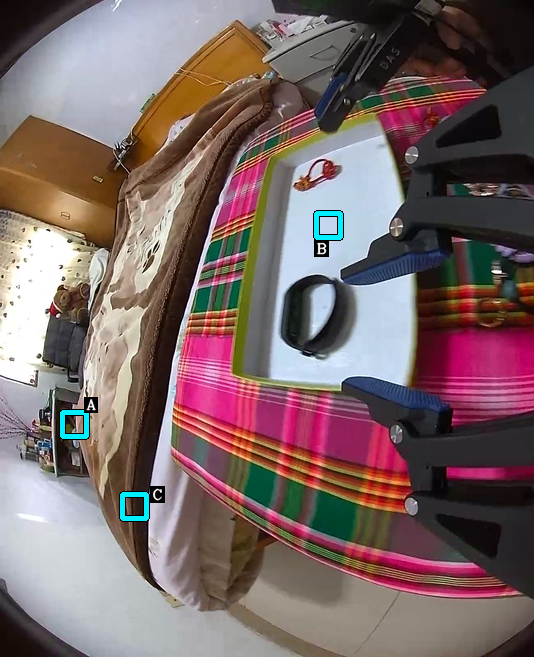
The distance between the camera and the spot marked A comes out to 153 cm.
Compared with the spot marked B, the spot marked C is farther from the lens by 14 cm.
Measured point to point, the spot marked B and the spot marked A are 245 cm apart.
